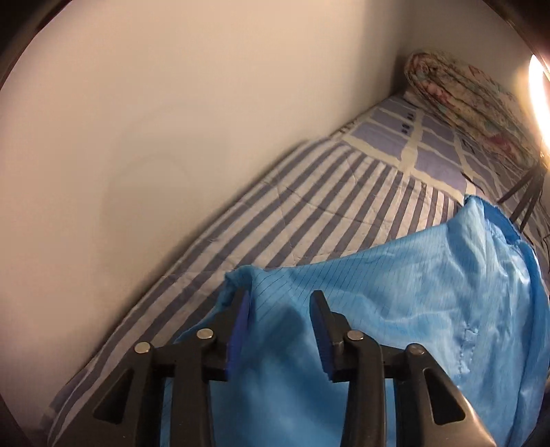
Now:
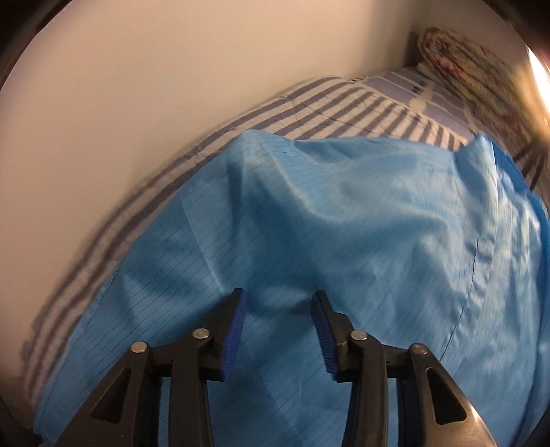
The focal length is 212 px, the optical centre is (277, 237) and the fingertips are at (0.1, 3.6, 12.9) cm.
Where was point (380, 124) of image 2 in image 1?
[372, 206]
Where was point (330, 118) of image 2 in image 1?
[319, 208]
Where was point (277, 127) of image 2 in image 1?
[262, 231]
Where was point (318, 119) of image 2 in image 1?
[306, 211]
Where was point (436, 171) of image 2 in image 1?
[427, 267]
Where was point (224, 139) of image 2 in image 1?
[208, 258]
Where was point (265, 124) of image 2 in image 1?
[249, 229]
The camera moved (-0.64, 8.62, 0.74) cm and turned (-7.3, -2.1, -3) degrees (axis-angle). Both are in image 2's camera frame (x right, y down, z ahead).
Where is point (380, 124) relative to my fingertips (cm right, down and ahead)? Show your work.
Same point in image 1: (372, 206)
Lens distortion: too large to triangulate
Depth by eye: about 22.1 cm
Right of the camera: about 13.3 cm
Down from the camera: about -14.6 cm
Offset = (right, down, depth) - fingertips = (13.3, -14.6, 22.1) - (0.1, 3.6, 12.9) = (13.2, -18.2, 9.2) cm
Between the fingers? no
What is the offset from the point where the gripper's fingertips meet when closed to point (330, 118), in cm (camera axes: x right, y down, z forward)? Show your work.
Same point in image 1: (319, 208)
Lens distortion: too large to triangulate
Depth by eye: about 22.4 cm
Right of the camera: about 6.5 cm
Down from the camera: about -14.6 cm
Offset = (right, down, depth) - fingertips = (6.5, -14.6, 22.4) - (0.1, 3.6, 12.9) = (6.4, -18.2, 9.5) cm
Between the fingers? no
